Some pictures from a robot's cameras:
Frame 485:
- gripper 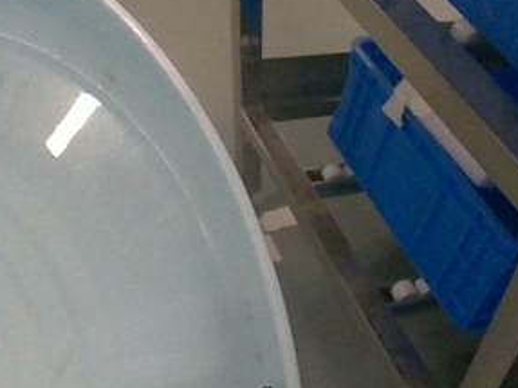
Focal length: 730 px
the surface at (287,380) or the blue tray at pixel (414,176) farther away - The blue tray at pixel (414,176)
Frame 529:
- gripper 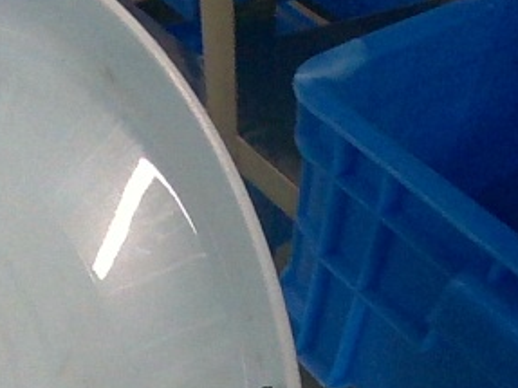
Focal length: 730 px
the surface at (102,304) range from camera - 11.6 cm
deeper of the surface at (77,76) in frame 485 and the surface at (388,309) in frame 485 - The surface at (388,309) in frame 485
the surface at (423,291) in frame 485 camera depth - 96.6 cm
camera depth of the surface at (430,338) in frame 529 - 30.1 cm
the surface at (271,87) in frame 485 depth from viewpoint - 121.2 cm
